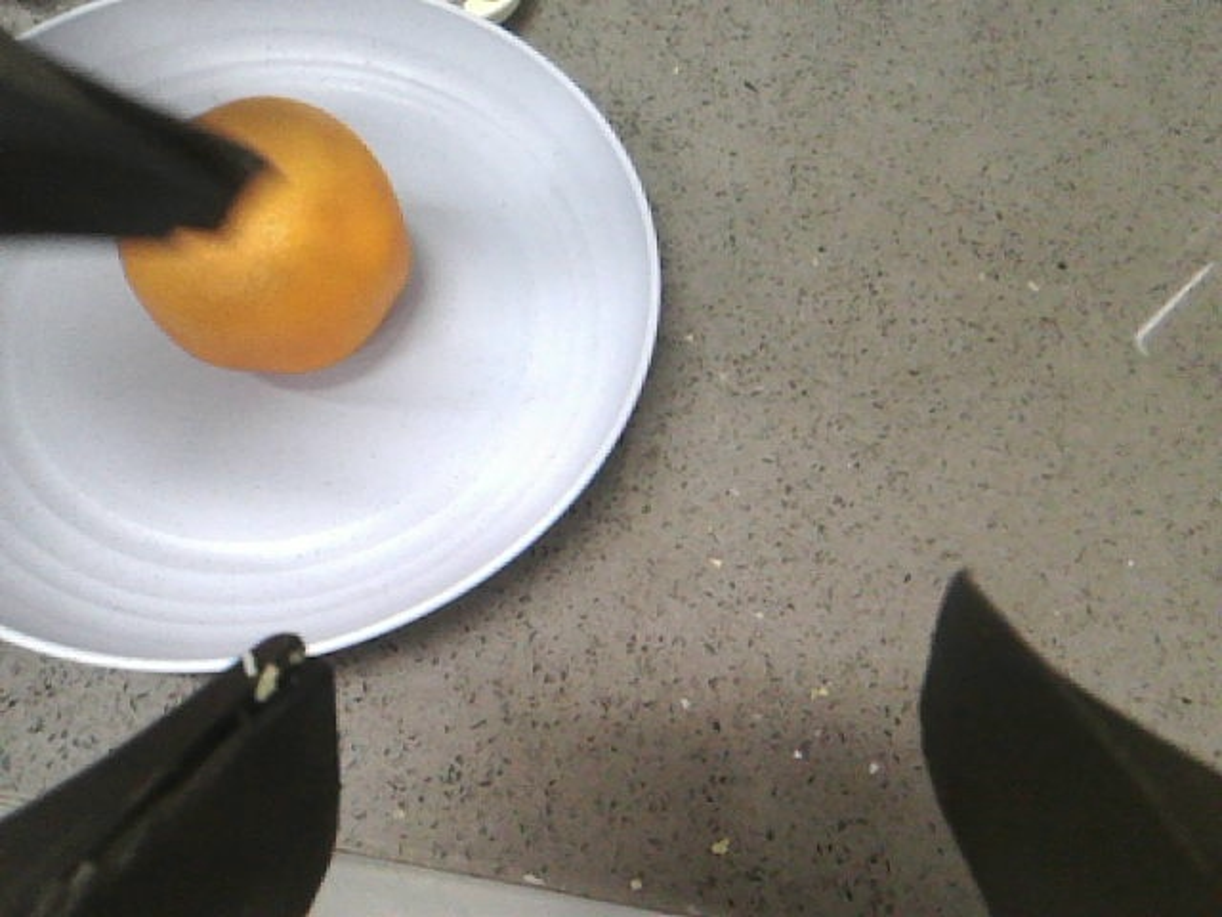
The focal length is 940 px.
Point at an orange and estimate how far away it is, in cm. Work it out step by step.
Position in the image: (277, 291)
Opposite edges: (202, 358), (347, 128)
Apparent size = √((347 - 202)² + (358 - 128)²) = 272 px
Actual size ≈ 7.1 cm
Distance from the camera = focal length × actual size / apparent size = 940 × 7.1 / 272 = 24.5 cm
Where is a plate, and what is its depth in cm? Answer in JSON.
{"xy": [197, 511], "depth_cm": 25.7}
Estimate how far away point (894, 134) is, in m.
0.341
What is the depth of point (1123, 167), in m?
0.343
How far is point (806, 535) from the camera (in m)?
0.271
